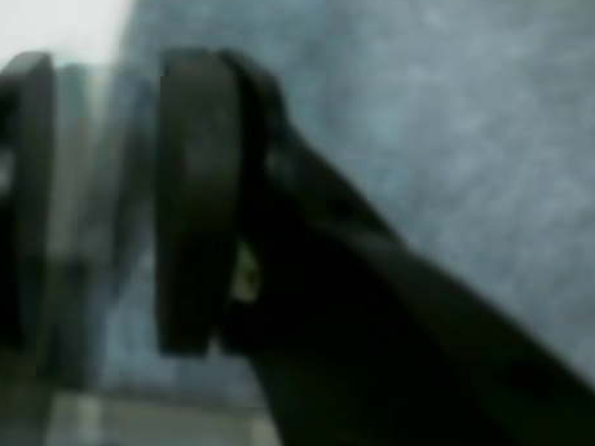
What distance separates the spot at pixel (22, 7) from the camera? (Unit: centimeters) About 10.6 centimeters
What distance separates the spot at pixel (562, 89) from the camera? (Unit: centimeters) About 16.9 centimeters
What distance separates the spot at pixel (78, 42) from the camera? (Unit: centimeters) About 11.1 centimeters
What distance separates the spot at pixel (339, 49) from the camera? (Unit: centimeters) About 13.5 centimeters
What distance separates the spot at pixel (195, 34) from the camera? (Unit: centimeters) About 11.9 centimeters
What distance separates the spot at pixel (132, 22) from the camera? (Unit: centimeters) About 11.4 centimeters
